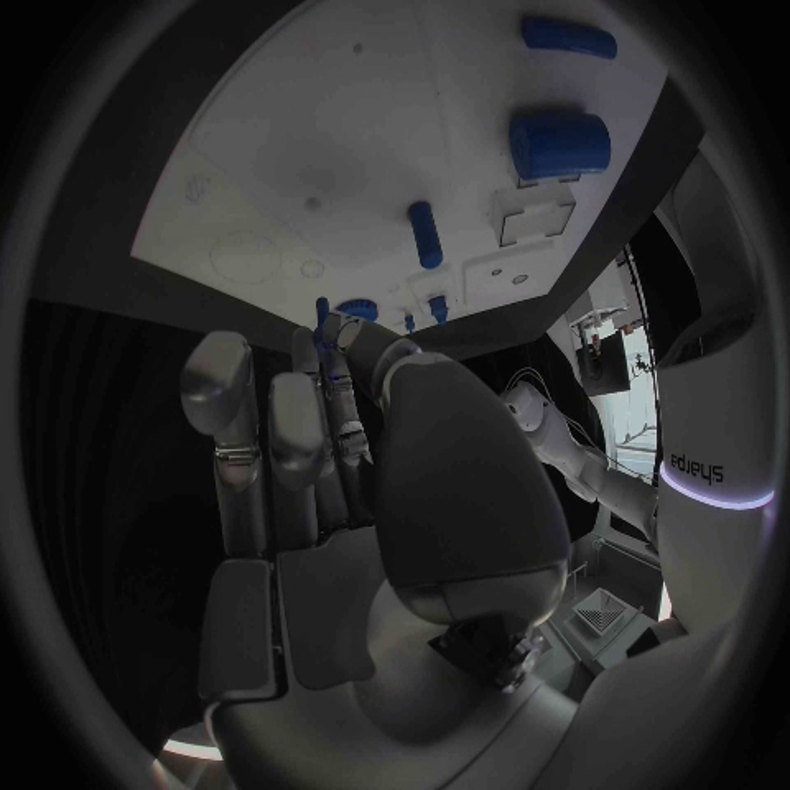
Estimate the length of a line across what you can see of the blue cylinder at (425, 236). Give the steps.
Physical span: about 4.1 cm
Opposite edges: (418, 203), (433, 267)
Span in pixels = sqrt((433 - 418)^2 + (267 - 203)^2) = 66 px
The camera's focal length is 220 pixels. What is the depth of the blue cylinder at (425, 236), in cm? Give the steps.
Distance = focal length * physical span / span in pixels = 220 * 4.1 / 66 = 13.7 cm
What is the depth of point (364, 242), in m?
0.165
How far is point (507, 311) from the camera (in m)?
0.400
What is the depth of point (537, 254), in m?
0.206
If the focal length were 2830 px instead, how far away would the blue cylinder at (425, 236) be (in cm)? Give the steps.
Distance = focal length * physical span / span in pixels = 2830 * 4.1 / 66 = 175.8 cm
